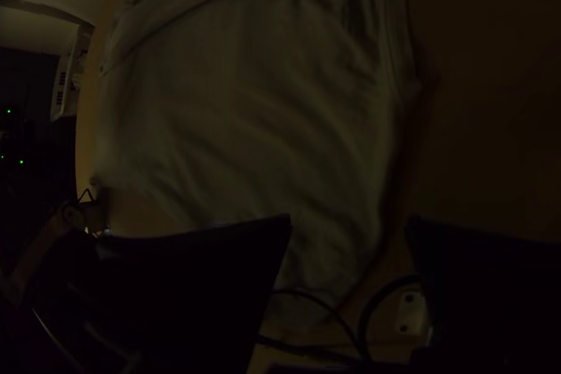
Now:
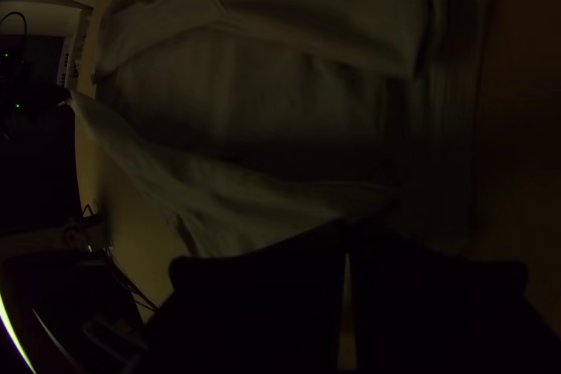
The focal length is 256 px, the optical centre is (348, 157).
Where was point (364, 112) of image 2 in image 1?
[333, 24]
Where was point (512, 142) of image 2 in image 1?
[436, 28]
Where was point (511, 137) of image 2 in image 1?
[435, 25]
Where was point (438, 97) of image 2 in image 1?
[380, 9]
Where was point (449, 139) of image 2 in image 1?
[391, 31]
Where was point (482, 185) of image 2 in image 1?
[421, 56]
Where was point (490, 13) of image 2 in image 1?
out of view
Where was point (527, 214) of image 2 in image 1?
[464, 74]
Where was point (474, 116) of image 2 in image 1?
[406, 16]
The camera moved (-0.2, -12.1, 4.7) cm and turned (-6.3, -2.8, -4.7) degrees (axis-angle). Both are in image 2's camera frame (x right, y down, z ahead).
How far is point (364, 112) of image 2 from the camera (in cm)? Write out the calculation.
Match in image 1: (333, 24)
Lens distortion: too large to triangulate
Depth ≈ 15.5 cm
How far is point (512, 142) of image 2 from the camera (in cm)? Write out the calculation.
Match in image 1: (436, 28)
Lens distortion: too large to triangulate
Depth ≈ 13.5 cm
